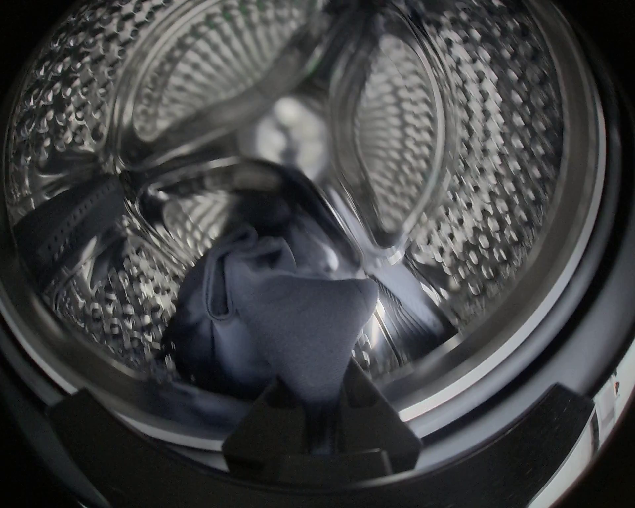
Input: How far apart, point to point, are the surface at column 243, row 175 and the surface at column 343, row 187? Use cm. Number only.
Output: 12.7
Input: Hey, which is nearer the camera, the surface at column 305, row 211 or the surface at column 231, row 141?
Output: surface at column 231, row 141
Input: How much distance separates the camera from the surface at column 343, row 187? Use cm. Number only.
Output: 21.4
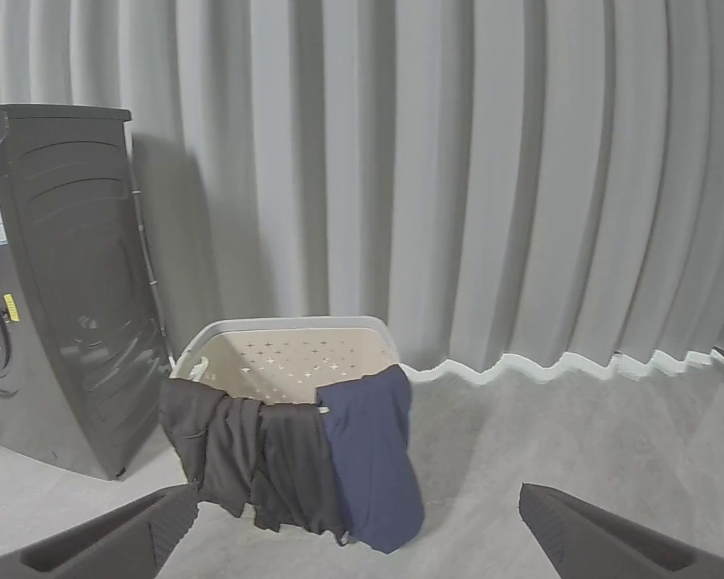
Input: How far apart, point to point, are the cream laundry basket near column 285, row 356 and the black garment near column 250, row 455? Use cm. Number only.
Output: 27.6
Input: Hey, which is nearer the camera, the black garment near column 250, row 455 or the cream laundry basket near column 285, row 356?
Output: black garment
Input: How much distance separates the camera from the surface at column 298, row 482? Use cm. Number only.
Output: 51.5
